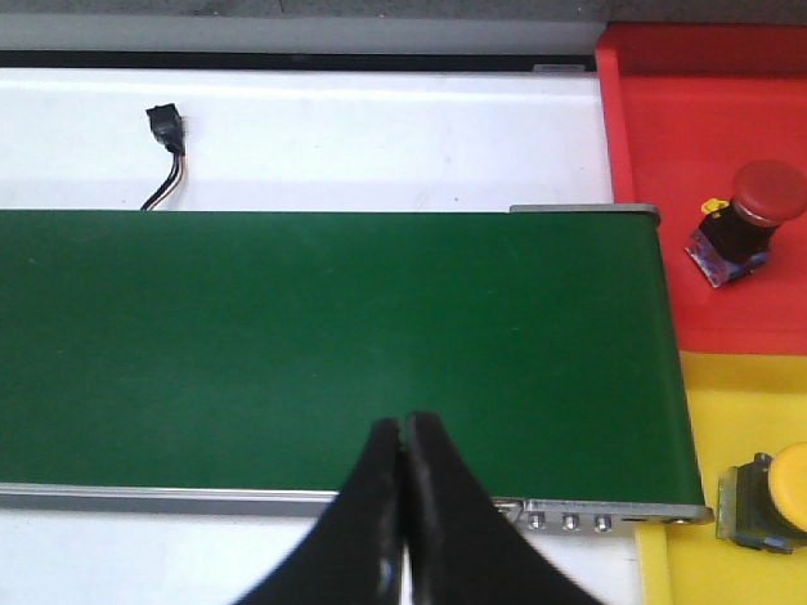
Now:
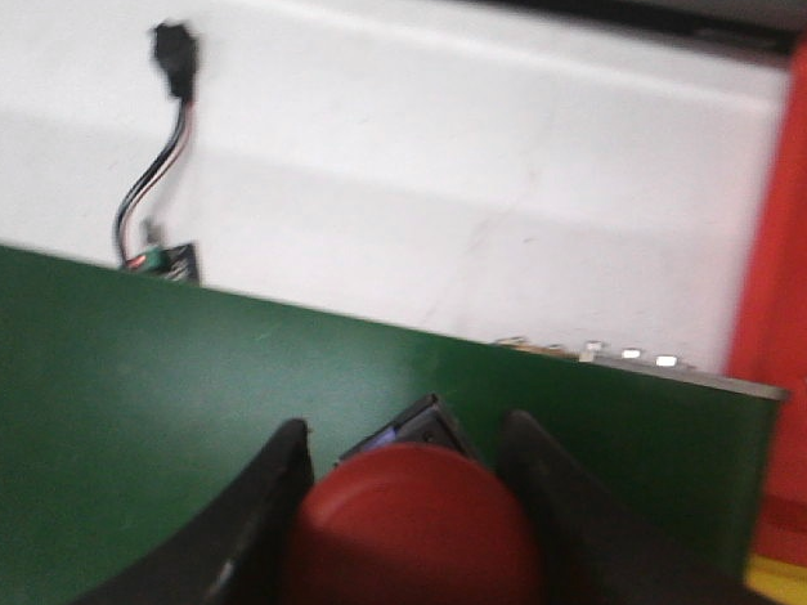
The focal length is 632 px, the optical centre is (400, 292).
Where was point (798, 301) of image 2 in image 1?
[652, 202]
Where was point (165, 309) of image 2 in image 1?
[192, 234]
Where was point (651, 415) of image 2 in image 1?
[563, 234]
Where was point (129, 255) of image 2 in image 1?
hidden
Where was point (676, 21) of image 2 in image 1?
[518, 62]
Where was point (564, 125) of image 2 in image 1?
[460, 129]
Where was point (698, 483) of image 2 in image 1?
[608, 269]
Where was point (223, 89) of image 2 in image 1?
[206, 144]
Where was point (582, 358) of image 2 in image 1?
[506, 211]
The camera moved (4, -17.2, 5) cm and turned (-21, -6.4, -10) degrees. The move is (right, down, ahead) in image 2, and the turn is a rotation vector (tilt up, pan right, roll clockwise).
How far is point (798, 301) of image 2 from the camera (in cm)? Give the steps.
Match in image 1: (652, 202)
Lens distortion: small
Without the rotation = (652, 202) rotated by (21, 6.4, 10) degrees = (812, -8)
Parallax in y = -8 - 301 = -309 px
Pixels from centre = -8 - 292 = -300 px
Depth = (focal length * move down - pixels from centre * move ahead) / parallax = (632 * (-17.2) - (-300) * 5) / (-309) = (-10870.4 - (-1500)) / (-309) = -9370.4 / (-309) = 30.3 cm
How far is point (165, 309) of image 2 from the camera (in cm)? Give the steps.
Match in image 1: (192, 234)
Lens distortion: small
Without the rotation = (192, 234) rotated by (21, 6.4, 10) degrees = (284, -47)
Parallax in y = -47 - 309 = -356 px
Pixels from centre = -47 - 292 = -339 px
Depth = (focal length * move down - pixels from centre * move ahead) / parallax = (632 * (-17.2) - (-339) * 5) / (-356) = (-10870.4 - (-1695)) / (-356) = -9175.4 / (-356) = 25.8 cm
